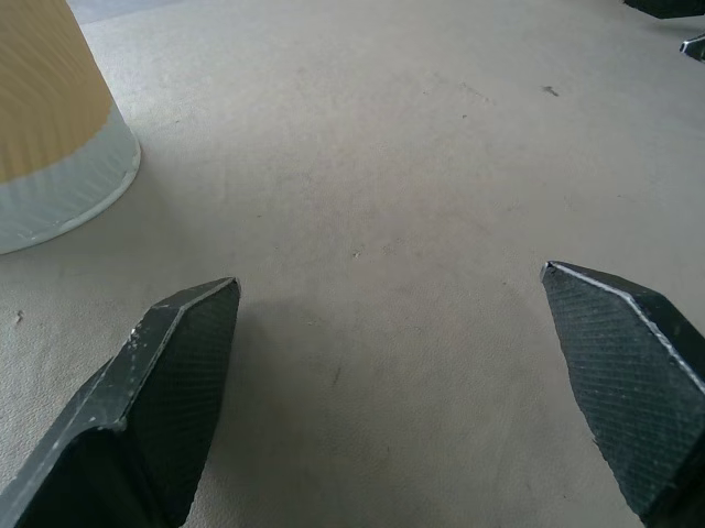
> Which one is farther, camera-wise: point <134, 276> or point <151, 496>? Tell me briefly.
In this photo, of point <134, 276> and point <151, 496>, the more distant one is point <134, 276>.
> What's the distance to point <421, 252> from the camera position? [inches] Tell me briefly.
Measured from the camera, point <421, 252> is 4.9 in away.
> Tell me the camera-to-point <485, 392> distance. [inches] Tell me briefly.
Point <485, 392> has a depth from the camera of 3.8 in.
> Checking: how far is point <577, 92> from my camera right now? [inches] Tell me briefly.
Point <577, 92> has a depth from the camera of 7.8 in.
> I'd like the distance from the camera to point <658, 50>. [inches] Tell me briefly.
The z-distance from the camera to point <658, 50> is 9.4 in.
